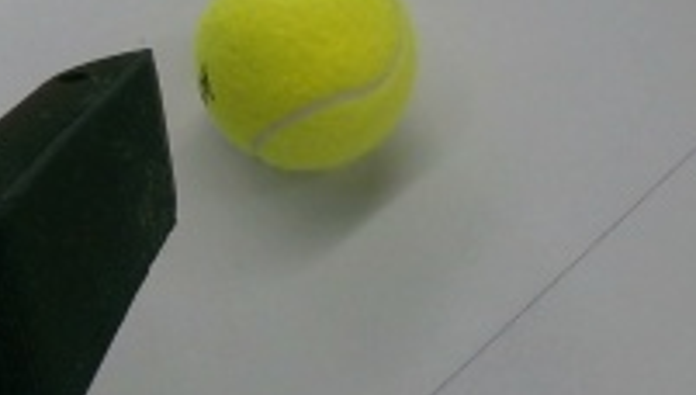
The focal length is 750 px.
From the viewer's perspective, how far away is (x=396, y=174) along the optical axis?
247 millimetres

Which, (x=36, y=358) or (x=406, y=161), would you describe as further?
(x=406, y=161)

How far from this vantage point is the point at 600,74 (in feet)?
0.89

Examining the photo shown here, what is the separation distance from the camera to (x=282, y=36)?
0.20 m

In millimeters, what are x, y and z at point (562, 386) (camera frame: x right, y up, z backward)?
(62, -54, -214)

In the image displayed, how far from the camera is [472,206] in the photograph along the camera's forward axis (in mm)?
242

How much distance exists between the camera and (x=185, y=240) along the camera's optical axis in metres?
0.23

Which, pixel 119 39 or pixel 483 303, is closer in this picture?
pixel 483 303

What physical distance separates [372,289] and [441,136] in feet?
0.20

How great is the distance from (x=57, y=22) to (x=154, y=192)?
204mm

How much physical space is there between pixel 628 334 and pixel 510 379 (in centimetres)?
4.0

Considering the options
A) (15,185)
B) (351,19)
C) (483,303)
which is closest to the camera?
(15,185)

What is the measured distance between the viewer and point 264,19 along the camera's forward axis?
200 mm

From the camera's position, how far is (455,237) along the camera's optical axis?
0.776 ft

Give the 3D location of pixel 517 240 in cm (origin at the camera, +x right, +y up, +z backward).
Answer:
(5.5, -1.4, -23.6)

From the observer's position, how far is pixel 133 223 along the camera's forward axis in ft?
0.30

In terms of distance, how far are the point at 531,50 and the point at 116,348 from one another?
6.82 inches

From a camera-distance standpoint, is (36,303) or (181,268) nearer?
(36,303)

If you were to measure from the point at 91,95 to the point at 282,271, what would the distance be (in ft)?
0.48

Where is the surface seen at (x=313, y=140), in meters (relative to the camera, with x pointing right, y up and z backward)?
(-0.009, 0.016, -0.211)

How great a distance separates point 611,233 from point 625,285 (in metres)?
0.02

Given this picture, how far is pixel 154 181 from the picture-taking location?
0.10m

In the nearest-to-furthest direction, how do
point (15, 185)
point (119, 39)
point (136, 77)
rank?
point (15, 185), point (136, 77), point (119, 39)
